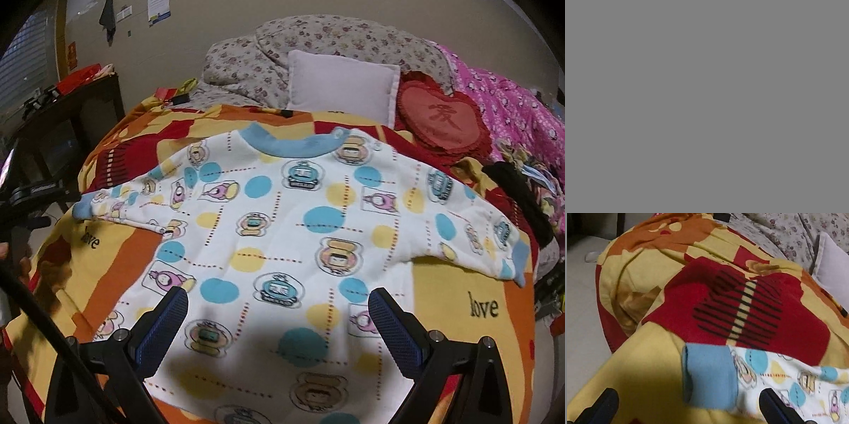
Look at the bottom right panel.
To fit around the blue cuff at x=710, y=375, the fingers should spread 0.049 m.
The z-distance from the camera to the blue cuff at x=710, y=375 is 0.139 m.
